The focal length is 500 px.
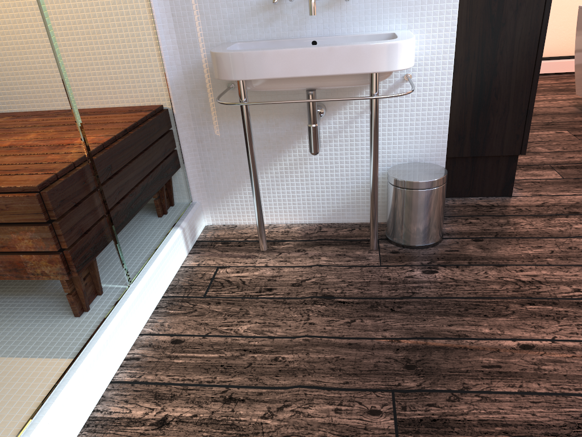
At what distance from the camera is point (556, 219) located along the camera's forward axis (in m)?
2.05

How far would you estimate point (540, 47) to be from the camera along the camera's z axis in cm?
196

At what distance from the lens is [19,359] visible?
1.05m

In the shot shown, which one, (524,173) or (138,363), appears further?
(524,173)

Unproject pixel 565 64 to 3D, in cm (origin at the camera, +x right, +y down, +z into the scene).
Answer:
(255, -162, 467)

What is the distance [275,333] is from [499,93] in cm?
137

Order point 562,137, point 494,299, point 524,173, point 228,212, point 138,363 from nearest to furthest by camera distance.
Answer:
point 138,363 → point 494,299 → point 228,212 → point 524,173 → point 562,137

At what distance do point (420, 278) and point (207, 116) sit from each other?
3.37 feet

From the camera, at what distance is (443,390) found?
1.27 metres

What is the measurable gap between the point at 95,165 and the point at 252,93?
0.77 metres

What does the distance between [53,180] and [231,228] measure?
42.2 inches

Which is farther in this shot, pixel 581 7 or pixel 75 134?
pixel 581 7

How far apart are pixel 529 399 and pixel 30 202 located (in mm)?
1243

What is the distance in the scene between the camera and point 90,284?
4.37 ft

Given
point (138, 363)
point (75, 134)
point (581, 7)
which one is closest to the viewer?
point (75, 134)

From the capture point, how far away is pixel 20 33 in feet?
3.54

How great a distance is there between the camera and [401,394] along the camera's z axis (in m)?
1.27

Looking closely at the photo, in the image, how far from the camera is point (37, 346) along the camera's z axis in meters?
1.11

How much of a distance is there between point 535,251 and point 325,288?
79 centimetres

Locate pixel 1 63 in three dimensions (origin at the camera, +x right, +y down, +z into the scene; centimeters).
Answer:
(-58, -35, 102)

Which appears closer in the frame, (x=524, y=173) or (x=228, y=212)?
(x=228, y=212)

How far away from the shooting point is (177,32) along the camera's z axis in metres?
1.85

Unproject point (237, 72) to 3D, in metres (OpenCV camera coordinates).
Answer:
(-0.16, -0.51, 1.56)
